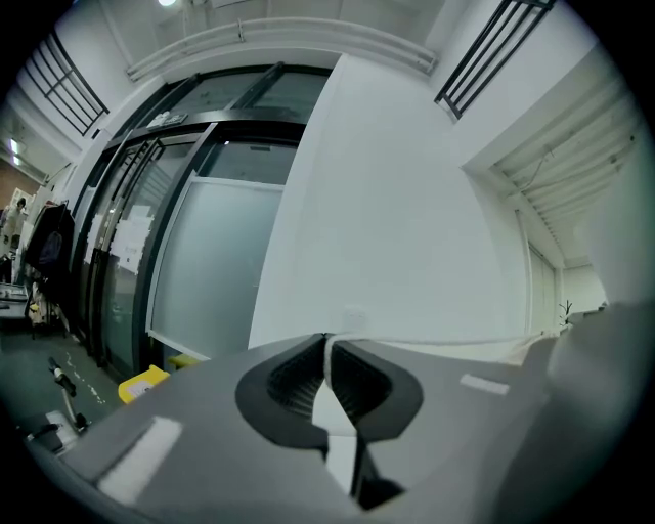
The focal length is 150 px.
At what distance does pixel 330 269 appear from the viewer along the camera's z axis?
1.954 feet

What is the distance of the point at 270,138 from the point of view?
1145mm

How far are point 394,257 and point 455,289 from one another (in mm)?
422

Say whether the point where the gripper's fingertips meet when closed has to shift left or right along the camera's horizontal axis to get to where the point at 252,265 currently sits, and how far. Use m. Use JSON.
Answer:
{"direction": "left", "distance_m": 0.449}

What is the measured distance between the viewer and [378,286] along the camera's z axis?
0.61m

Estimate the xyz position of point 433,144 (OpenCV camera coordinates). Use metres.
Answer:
(0.844, -0.887, 0.883)

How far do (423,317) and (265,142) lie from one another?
1.76 metres

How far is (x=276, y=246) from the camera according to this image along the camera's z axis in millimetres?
575

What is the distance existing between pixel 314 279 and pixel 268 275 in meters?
0.17

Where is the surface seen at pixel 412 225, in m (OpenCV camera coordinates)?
(0.435, -0.163, 0.689)

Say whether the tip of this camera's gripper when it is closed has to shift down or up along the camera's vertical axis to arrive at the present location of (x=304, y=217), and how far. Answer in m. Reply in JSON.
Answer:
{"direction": "up", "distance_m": 0.224}

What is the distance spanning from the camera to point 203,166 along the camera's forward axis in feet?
3.40

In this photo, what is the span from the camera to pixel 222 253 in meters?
0.89

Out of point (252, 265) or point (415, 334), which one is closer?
point (415, 334)

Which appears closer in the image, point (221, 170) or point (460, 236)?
point (460, 236)

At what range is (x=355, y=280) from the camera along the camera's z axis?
60.1 centimetres

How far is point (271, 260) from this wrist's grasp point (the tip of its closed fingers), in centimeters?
50.0

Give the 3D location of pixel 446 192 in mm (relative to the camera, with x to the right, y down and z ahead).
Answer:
(777, -420, 785)

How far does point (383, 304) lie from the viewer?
0.60 meters

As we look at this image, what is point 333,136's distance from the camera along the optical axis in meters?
0.74

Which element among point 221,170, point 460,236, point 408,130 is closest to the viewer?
point 460,236

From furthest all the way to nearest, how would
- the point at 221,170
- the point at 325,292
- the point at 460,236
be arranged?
the point at 221,170, the point at 460,236, the point at 325,292

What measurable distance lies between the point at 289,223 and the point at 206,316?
819mm

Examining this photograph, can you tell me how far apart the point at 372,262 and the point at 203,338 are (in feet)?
3.63

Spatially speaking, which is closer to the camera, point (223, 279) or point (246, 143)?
point (223, 279)

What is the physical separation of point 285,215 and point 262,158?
0.95m

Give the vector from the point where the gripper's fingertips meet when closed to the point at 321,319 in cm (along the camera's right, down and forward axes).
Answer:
(-1.8, 17.7, 44.7)
